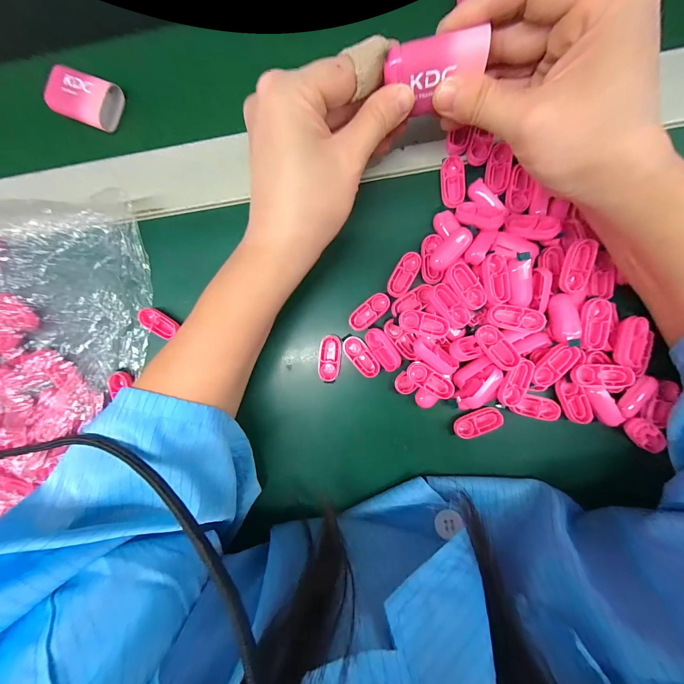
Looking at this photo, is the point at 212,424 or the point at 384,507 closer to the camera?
the point at 212,424

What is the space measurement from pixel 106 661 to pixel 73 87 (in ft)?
1.17

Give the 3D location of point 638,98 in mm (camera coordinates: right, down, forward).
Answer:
(129, -106, 126)

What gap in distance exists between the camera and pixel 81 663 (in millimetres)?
116

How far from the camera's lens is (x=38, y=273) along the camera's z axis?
190mm

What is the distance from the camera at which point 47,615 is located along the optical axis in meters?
0.12

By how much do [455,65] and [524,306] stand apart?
14.1 centimetres

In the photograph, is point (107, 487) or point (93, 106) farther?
point (93, 106)

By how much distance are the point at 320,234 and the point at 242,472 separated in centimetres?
17.7

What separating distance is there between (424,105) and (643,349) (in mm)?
210

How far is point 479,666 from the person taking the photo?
0.13 meters

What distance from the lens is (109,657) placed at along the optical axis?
0.12 m

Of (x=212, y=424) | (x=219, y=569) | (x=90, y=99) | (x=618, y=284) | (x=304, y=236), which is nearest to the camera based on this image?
(x=219, y=569)

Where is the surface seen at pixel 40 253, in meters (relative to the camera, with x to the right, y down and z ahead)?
(-0.194, -0.057, 0.187)

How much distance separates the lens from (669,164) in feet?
0.44

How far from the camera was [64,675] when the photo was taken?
0.11 m

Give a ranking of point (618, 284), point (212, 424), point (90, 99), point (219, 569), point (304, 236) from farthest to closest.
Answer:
1. point (90, 99)
2. point (618, 284)
3. point (212, 424)
4. point (304, 236)
5. point (219, 569)

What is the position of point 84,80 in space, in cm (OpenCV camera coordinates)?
(-19.5, -19.8, 22.0)

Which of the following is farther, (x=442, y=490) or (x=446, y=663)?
(x=442, y=490)

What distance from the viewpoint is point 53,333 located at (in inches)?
8.38

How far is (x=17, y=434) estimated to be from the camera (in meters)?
0.22

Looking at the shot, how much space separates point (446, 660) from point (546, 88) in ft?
0.88

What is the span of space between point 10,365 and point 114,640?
0.668ft
